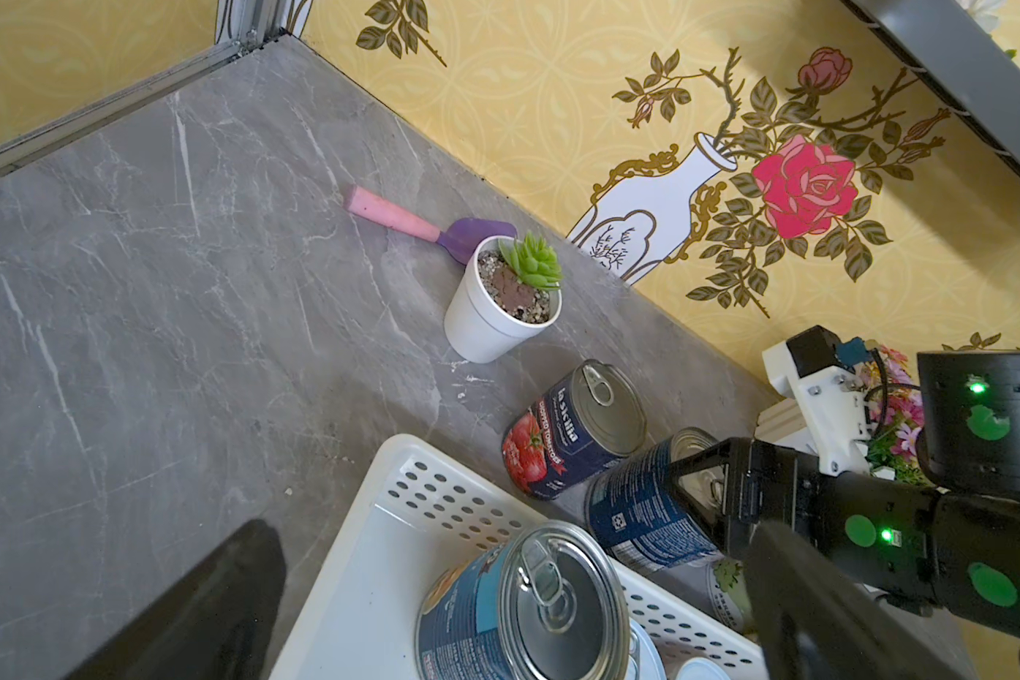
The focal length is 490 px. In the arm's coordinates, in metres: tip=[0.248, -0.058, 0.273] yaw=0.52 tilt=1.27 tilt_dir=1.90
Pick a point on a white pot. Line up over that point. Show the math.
White pot: pixel (485, 332)
Going straight down, the gripper lands at: (286, 667)
Error right in the image ≈ 0.109 m
Error up in the image ≈ 0.229 m
Image right, in the arm's axes = (cos(yaw), sin(yaw)) = (cos(0.52), sin(0.52)) = (0.868, 0.497)
Image up, in the arm's axes = (-sin(yaw), cos(yaw)) = (-0.497, 0.868)
Move = error right · image right + error up · image up = 0.109 · (0.868, 0.497) + 0.229 · (-0.497, 0.868) = (-0.019, 0.253) m
Goal = tip + move = (0.248, -0.058) + (-0.019, 0.253) = (0.229, 0.195) m
Length of the move = √((-0.019)² + 0.253²) = 0.254 m
Already lined up (within 0.02 m)? 0.254 ≥ 0.02, so no
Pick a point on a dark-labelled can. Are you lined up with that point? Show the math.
Dark-labelled can: pixel (524, 618)
Going straight down, the gripper lands at: (286, 667)
Error right in the image ≈ 0.107 m
Error up in the image ≈ 0.022 m
Image right, in the arm's axes = (cos(yaw), sin(yaw)) = (cos(0.52), sin(0.52)) = (0.868, 0.497)
Image up, in the arm's axes = (-sin(yaw), cos(yaw)) = (-0.497, 0.868)
Move = error right · image right + error up · image up = 0.107 · (0.868, 0.497) + 0.022 · (-0.497, 0.868) = (0.082, 0.072) m
Goal = tip + move = (0.248, -0.058) + (0.082, 0.072) = (0.330, 0.014) m
Length of the move = √(0.082² + 0.072²) = 0.109 m
Lined up (within 0.02 m)? 0.109 ≥ 0.02, so no
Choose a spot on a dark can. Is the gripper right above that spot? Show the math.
Dark can: pixel (583, 426)
Going straight down, the gripper lands at: (286, 667)
Error right in the image ≈ 0.164 m
Error up in the image ≈ 0.138 m
Image right, in the arm's axes = (cos(yaw), sin(yaw)) = (cos(0.52), sin(0.52)) = (0.868, 0.497)
Image up, in the arm's axes = (-sin(yaw), cos(yaw)) = (-0.497, 0.868)
Move = error right · image right + error up · image up = 0.164 · (0.868, 0.497) + 0.138 · (-0.497, 0.868) = (0.074, 0.201) m
Goal = tip + move = (0.248, -0.058) + (0.074, 0.201) = (0.322, 0.143) m
Length of the move = √(0.074² + 0.201²) = 0.214 m
Lined up (within 0.02 m)? 0.214 ≥ 0.02, so no
